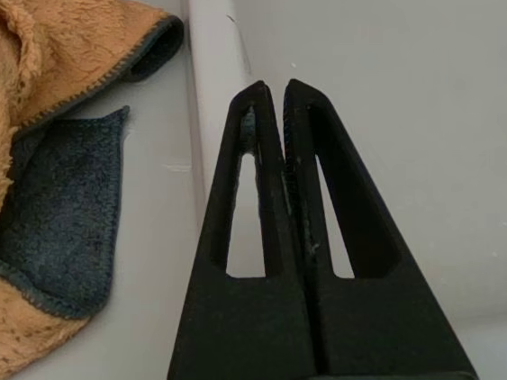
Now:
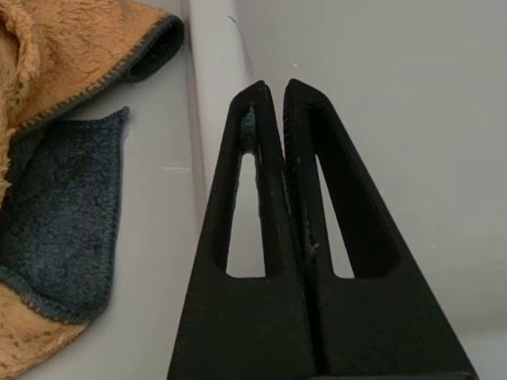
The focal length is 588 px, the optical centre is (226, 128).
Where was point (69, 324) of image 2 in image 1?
[70, 319]
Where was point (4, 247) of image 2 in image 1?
[6, 243]
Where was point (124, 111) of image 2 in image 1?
[125, 110]
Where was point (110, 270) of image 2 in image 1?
[110, 267]
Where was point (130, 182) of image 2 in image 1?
[130, 180]
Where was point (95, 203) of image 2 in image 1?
[95, 200]
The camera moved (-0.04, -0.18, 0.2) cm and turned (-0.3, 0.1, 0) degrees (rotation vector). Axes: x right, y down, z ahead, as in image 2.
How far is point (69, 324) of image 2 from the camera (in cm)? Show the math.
In image 1: (70, 319)
Lens distortion: small
Without the rotation = (70, 319) rotated by (0.3, -0.1, 0) degrees = (69, 316)
Parallax in y = 316 − 324 = -8 px, too small to triangulate
Depth by eye ≈ 18.5 cm
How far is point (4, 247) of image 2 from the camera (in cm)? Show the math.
In image 1: (6, 243)
Lens distortion: small
Without the rotation = (6, 243) rotated by (0.3, -0.1, 0) degrees = (5, 240)
Parallax in y = 240 − 247 = -7 px, too small to triangulate
Depth by eye ≈ 20.3 cm
